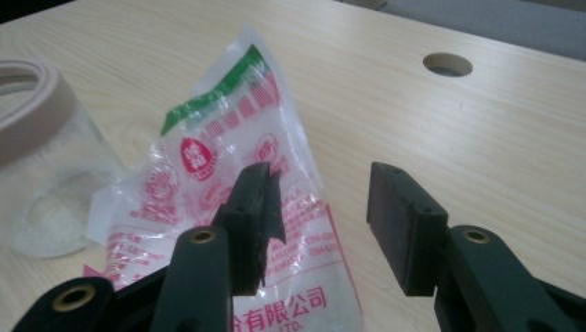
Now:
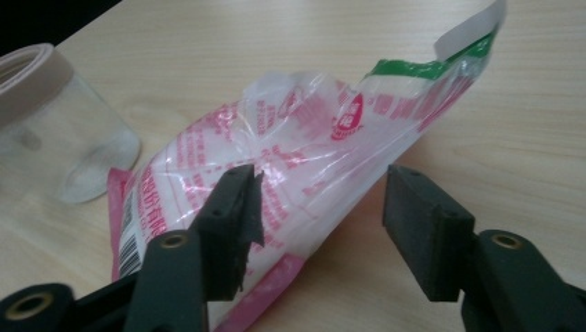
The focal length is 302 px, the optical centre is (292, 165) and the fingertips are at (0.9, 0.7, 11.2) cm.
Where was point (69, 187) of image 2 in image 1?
[31, 225]
